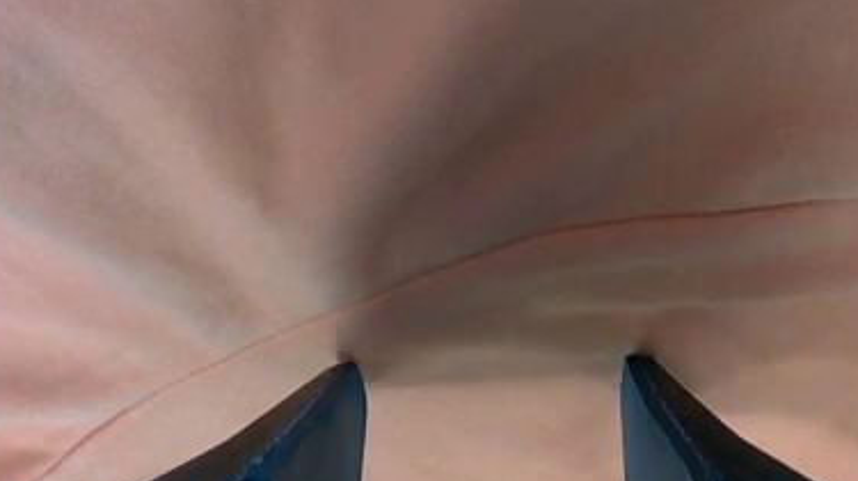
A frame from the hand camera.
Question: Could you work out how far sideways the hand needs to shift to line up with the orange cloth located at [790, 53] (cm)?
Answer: right by 3.7

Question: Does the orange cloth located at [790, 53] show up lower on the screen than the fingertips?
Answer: no

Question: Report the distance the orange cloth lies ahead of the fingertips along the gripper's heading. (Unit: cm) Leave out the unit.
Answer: 0.5

